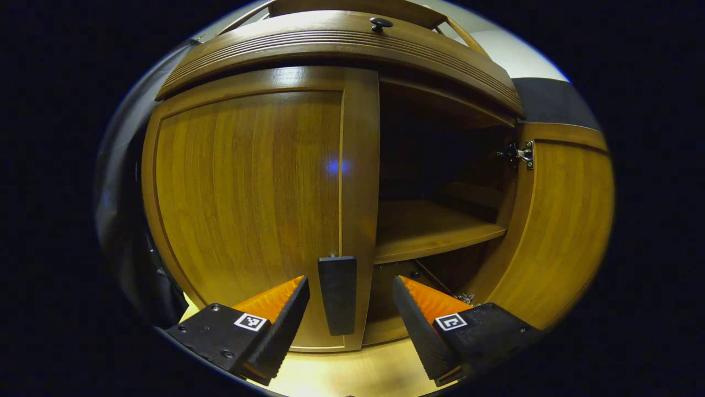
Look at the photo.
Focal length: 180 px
Pixel x=234, y=216 sits 0.145 m from the camera.
In this image, the depth of pixel x=308, y=226 is roughly 0.161 m.
The distance from the camera to pixel x=342, y=151 is 0.144 m.
The depth gap between pixel x=215, y=214 and the farther pixel x=224, y=285 is 0.022 m.
The z-distance from the camera to pixel x=312, y=171 is 0.148 m.
The camera is separated from pixel x=292, y=103 by 0.127 m.
